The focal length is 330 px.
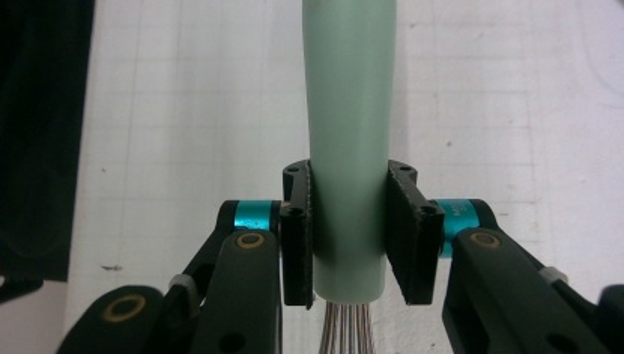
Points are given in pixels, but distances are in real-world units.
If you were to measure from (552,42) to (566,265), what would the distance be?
0.117 metres

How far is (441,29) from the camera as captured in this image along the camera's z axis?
0.178 m

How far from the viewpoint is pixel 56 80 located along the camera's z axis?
29.9cm

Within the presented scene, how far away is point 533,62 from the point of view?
0.174 m

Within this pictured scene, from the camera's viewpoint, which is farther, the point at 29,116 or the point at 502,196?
the point at 29,116

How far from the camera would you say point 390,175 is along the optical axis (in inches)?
3.77

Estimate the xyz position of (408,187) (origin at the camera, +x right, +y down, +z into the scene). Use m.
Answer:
(0.025, 0.003, 0.086)

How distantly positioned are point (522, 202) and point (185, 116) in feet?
0.595

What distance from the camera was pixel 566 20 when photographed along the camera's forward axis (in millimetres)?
176

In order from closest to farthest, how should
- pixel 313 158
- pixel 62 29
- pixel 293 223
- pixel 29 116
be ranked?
1. pixel 293 223
2. pixel 313 158
3. pixel 29 116
4. pixel 62 29

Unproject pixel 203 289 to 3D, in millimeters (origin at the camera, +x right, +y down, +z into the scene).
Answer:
(-23, 24, 69)

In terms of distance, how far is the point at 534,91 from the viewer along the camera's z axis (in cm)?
17.2

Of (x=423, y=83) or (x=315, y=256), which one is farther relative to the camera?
(x=423, y=83)

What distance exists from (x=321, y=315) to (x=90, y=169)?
143 mm

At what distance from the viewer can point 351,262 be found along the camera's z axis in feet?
0.317

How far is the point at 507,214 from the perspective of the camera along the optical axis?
6.46 inches

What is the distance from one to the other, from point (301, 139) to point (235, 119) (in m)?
0.037

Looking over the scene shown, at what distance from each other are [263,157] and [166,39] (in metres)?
0.088

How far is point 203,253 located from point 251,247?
0.045ft

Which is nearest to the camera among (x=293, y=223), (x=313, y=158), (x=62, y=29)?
(x=293, y=223)

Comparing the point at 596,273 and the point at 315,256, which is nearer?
the point at 315,256

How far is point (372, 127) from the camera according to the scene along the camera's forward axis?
0.287 feet

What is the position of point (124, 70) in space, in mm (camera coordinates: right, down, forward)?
(-105, -60, 181)
